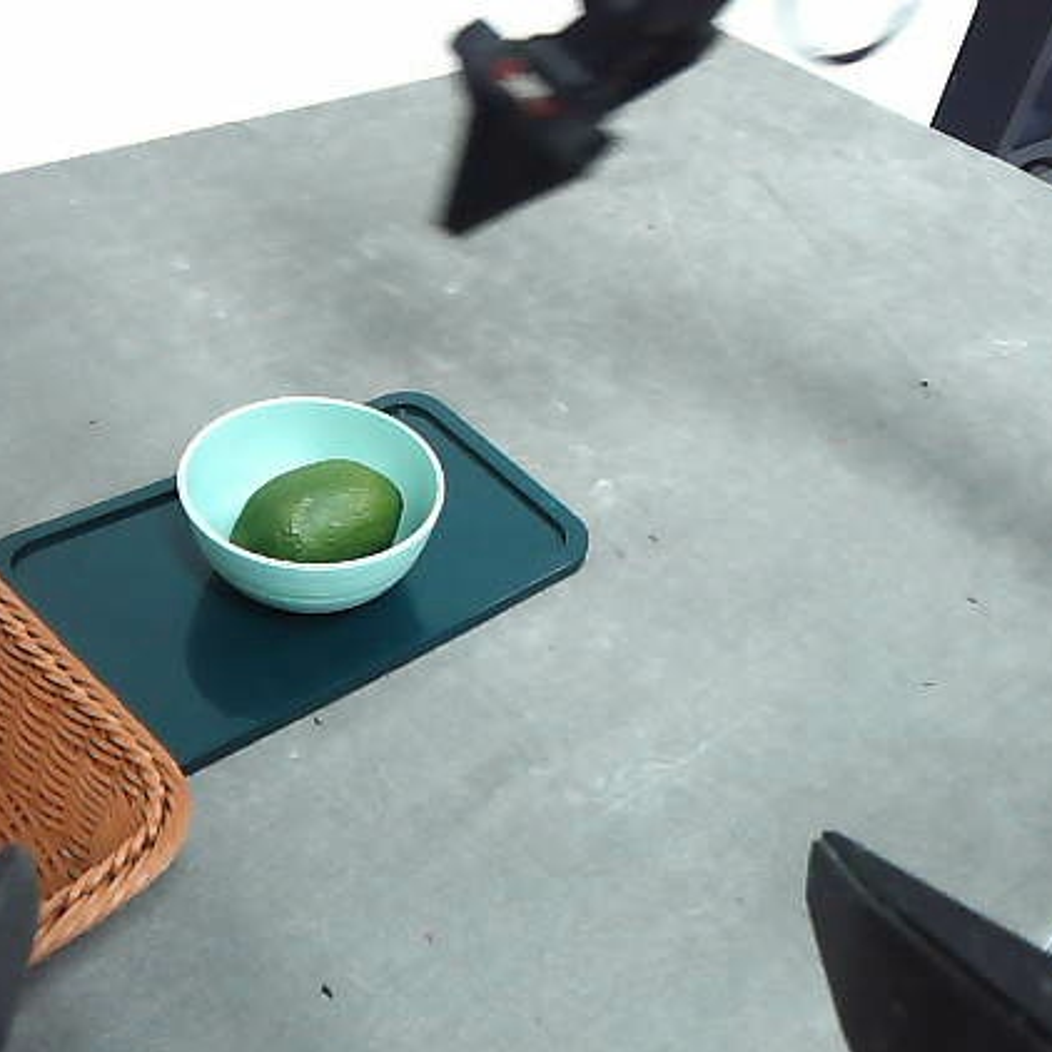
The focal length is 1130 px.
The avocado at (320, 509) lies at a distance from the dark tray at (472, 544) of about 97 millimetres.
The wicker basket at (8, 751) lies at a distance from the grey tabletop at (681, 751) of about 279 millimetres.
The estimate for the length of the avocado is 73 millimetres.
The estimated depth of the teal bowl from the camera is 529 millimetres.
The image puts the avocado at a depth of 506 millimetres.
